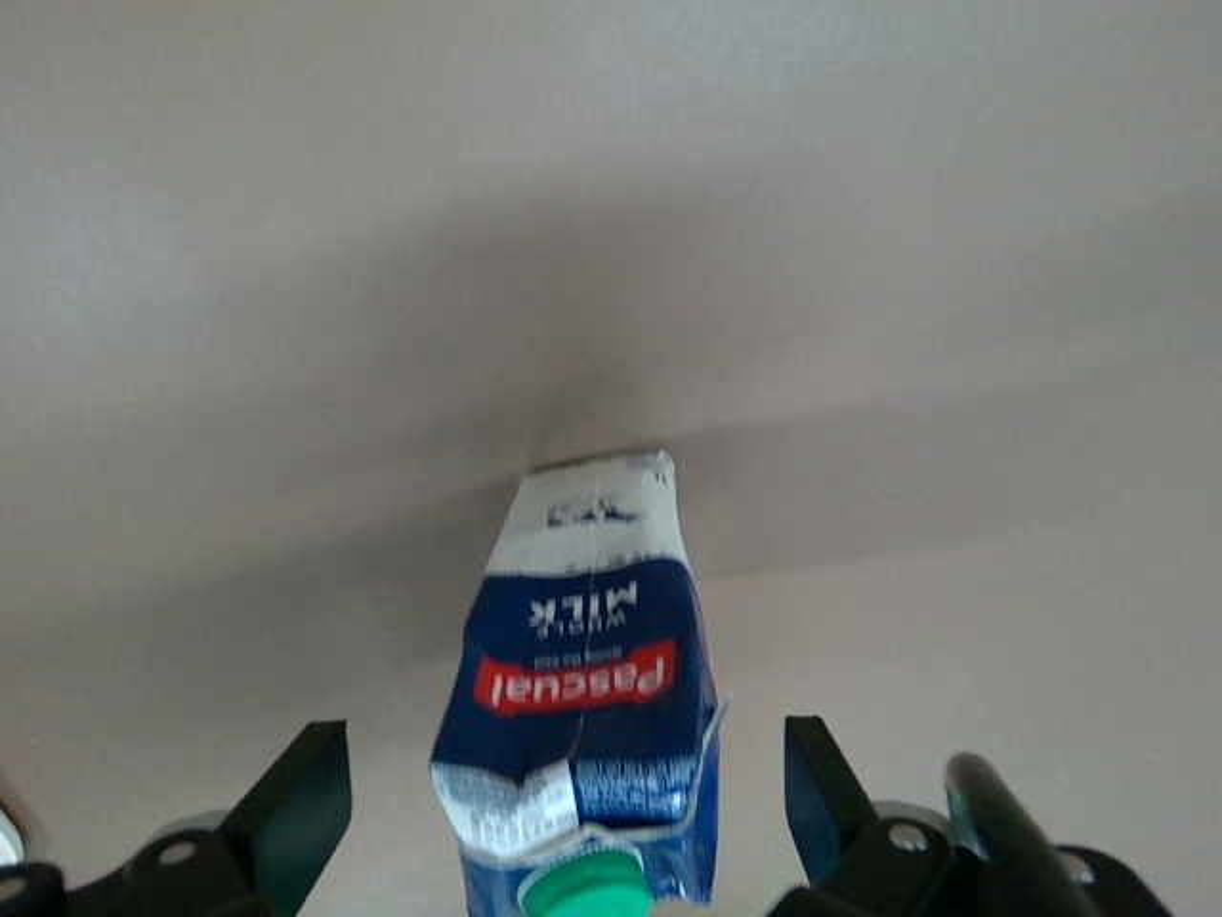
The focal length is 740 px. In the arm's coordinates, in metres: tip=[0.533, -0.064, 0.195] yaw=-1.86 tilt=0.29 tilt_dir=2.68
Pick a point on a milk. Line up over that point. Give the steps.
Milk: at (583, 667)
Spot straight below the gripper: (609, 420)
Error right in the image ≈ 0.001 m
Error up in the image ≈ -0.012 m
Image right, in the arm's axes = (cos(yaw), sin(yaw)) = (cos(-1.86), sin(-1.86)) = (-0.285, -0.958)
Image up, in the arm's axes = (-sin(yaw), cos(yaw)) = (0.958, -0.285)
Move = error right · image right + error up · image up = 0.001 · (-0.285, -0.958) + (-0.012) · (0.958, -0.285) = (-0.012, 0.002) m
Goal = tip + move = (0.533, -0.064) + (-0.012, 0.002) = (0.521, -0.062) m
Length of the move = √((-0.012)² + 0.002²) = 0.012 m
Lined up before the move (within 0.02 m)? 0.012 < 0.02, so yes
